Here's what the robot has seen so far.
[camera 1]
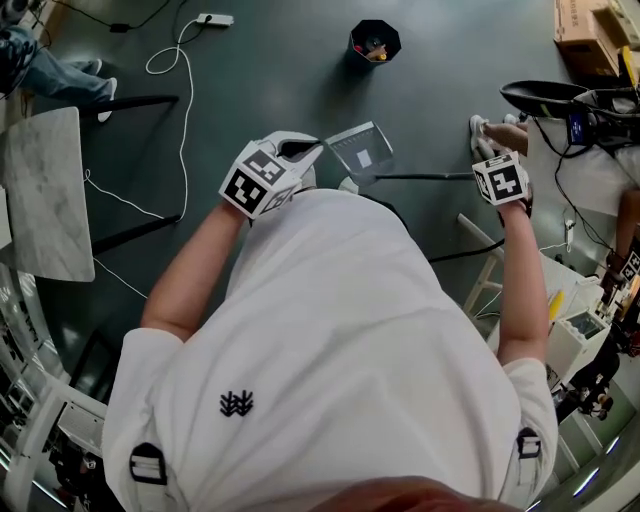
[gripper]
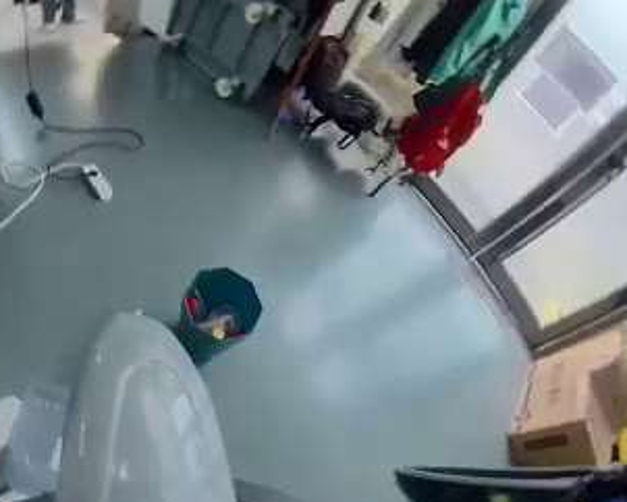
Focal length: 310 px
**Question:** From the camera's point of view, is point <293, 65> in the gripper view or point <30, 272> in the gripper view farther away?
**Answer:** point <293, 65> in the gripper view

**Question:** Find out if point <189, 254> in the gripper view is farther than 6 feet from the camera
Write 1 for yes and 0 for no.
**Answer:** 0

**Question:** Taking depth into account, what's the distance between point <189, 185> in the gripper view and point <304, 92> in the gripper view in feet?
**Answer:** around 4.0 feet

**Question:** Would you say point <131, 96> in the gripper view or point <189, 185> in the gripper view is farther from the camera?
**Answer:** point <131, 96> in the gripper view

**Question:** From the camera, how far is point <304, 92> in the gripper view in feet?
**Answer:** around 7.3 feet

